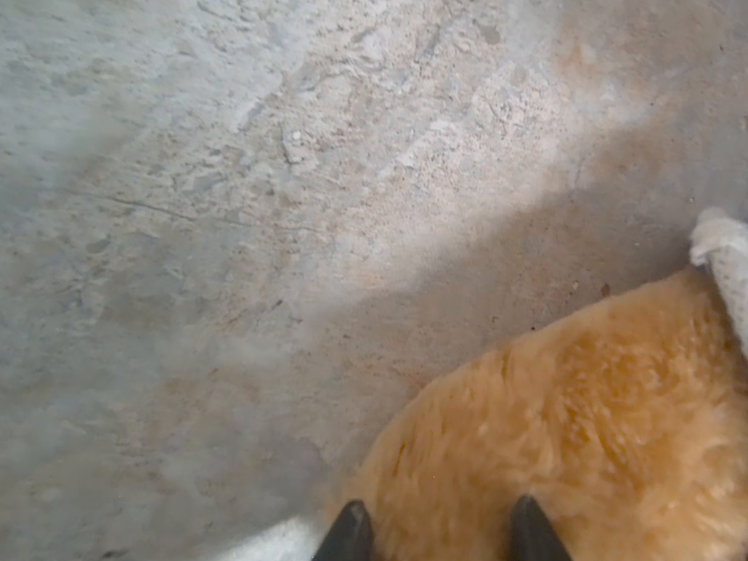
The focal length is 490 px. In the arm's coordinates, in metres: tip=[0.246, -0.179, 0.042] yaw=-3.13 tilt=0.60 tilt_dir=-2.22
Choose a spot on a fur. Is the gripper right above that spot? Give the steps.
Fur: at (595, 408)
Going straight down, the gripper lands at: (434, 526)
Gap right in the picture ≈ 0.030 m
Gap up in the picture ≈ 0.021 m
Picture right, in the arm's axes = (cos(yaw), sin(yaw)) = (cos(-3.13), sin(-3.13)) = (-1.000, -0.012)
Picture up, in the arm's axes = (-sin(yaw), cos(yaw)) = (0.012, -1.000)
Move = gap right · picture right + gap up · picture up = 0.030 · (-1.000, -0.012) + 0.021 · (0.012, -1.000) = (-0.030, -0.021) m
Target = tip + move = (0.246, -0.179) + (-0.030, -0.021) = (0.216, -0.200) m
Length of the move = √((-0.030)² + (-0.021)²) = 0.037 m
Lined up (within 0.02 m)? 0.037 ≥ 0.02, so no
